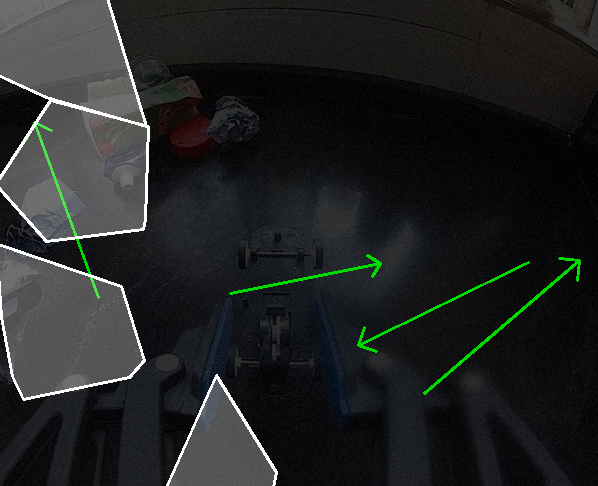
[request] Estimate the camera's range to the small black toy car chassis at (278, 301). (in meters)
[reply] 0.126 m
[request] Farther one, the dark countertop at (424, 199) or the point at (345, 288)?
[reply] the dark countertop at (424, 199)
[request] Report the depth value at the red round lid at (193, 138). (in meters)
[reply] 0.291 m
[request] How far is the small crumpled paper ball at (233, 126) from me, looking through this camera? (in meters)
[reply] 0.274 m
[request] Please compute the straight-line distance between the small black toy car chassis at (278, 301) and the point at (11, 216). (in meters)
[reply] 0.371 m
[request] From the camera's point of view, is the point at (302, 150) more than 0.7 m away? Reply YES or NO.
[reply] NO
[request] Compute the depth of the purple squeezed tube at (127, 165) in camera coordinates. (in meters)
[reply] 0.260 m
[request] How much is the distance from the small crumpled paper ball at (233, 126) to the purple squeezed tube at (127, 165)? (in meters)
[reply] 0.110 m
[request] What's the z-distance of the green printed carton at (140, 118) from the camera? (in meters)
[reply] 0.264 m
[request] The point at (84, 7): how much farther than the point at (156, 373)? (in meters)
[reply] 0.182 m
